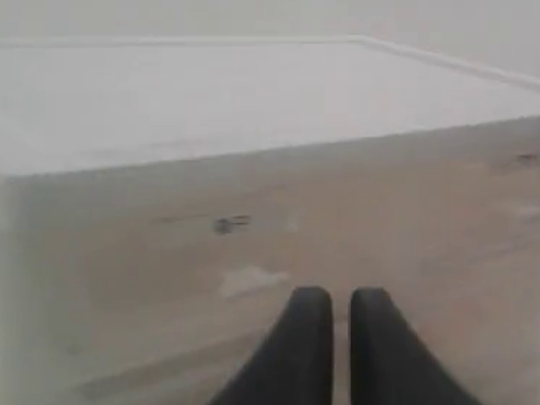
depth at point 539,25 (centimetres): 103.7
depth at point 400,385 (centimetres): 8.0
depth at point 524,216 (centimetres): 41.3
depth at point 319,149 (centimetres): 30.4
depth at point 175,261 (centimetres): 27.3
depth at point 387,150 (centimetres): 33.1
